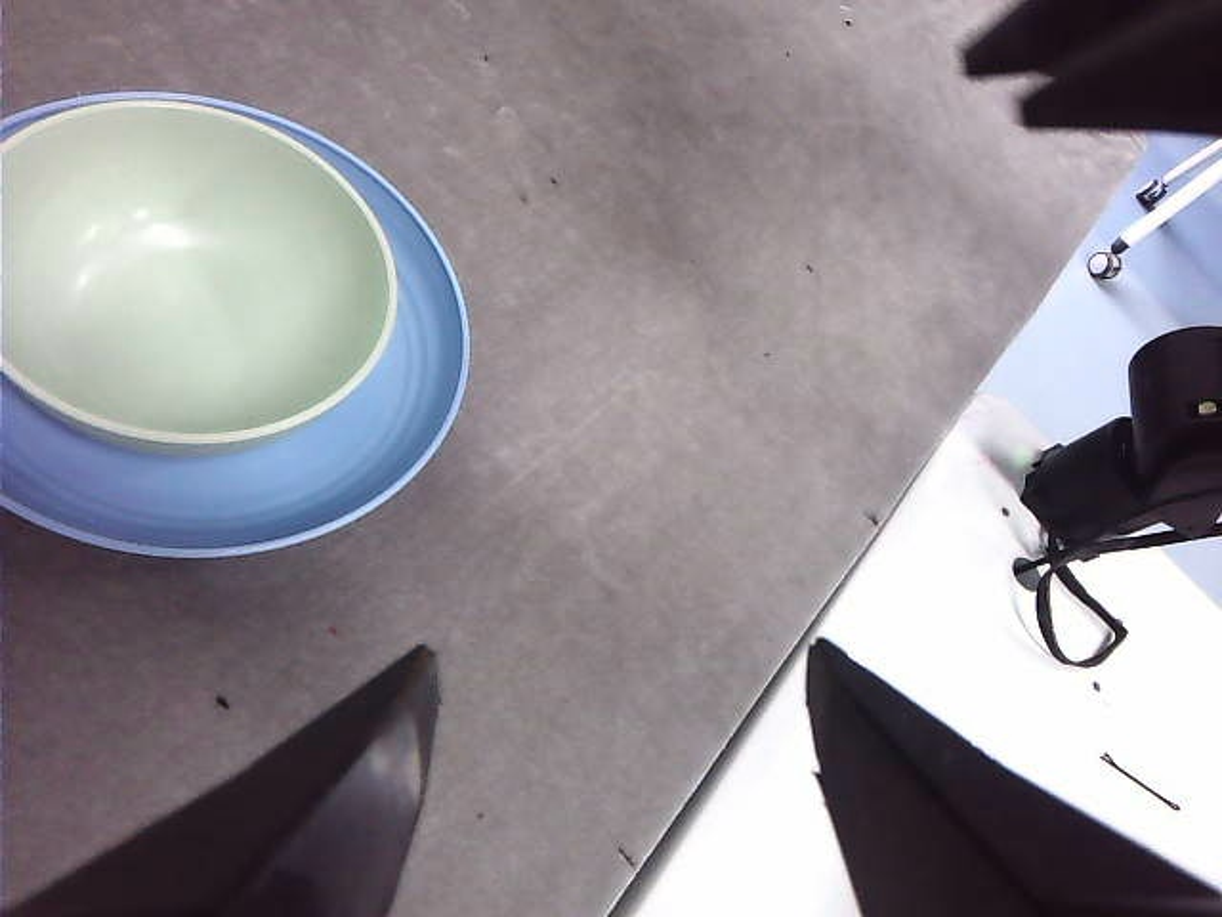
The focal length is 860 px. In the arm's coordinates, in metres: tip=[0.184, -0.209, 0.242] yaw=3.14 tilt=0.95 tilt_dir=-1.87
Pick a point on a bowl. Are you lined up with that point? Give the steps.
Bowl: pixel (182, 268)
Where the gripper would land if lowered vertically: (389, 854)
Gap right in the picture ≈ -0.107 m
Gap up in the picture ≈ 0.188 m
Picture right, in the arm's axes = (cos(yaw), sin(yaw)) = (cos(3.14), sin(3.14)) = (-1.000, 0.002)
Picture up, in the arm's axes = (-sin(yaw), cos(yaw)) = (-0.002, -1.000)
Move = gap right · picture right + gap up · picture up = -0.107 · (-1.000, 0.002) + 0.188 · (-0.002, -1.000) = (0.107, -0.188) m
Target = tip + move = (0.184, -0.209) + (0.107, -0.188) = (0.291, -0.397) m
Length of the move = √(0.107² + (-0.188)²) = 0.216 m
Lined up (within 0.02 m)? 0.216 ≥ 0.02, so no
